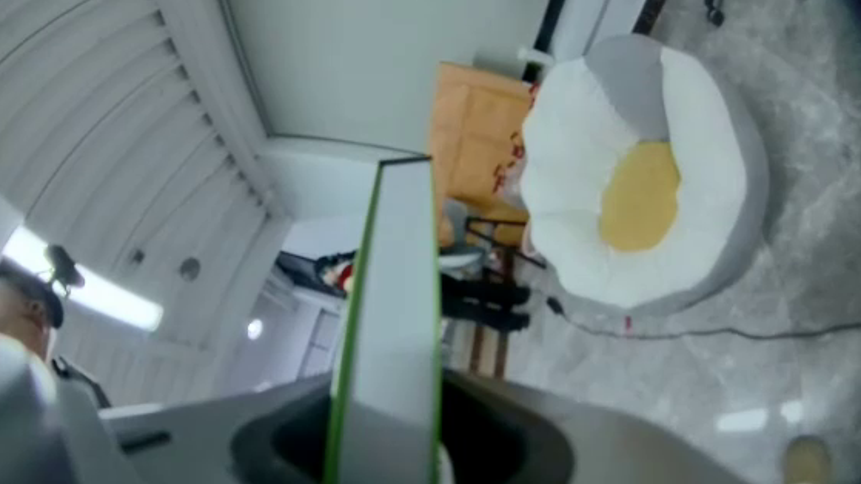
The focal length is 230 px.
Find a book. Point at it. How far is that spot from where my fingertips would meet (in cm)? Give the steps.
Where the fingertips would meet: pixel (384, 365), depth: about 10.7 cm
Book: pixel (388, 335), depth: about 8.9 cm
Ahead = object depth - fingertip depth = 8.9 - 10.7 = -1.8 cm
Right of the fingertips: about 0.3 cm
Down from the fingertips: about -2.2 cm
Straight-line distance = sqrt(ahead^2 + right^2 + down^2) = sqrt((-1.8)^2 + 0.3^2 + (-2.2)^2) = 2.9 cm
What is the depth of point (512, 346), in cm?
163.8
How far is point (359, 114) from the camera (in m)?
1.66
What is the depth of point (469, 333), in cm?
222.6
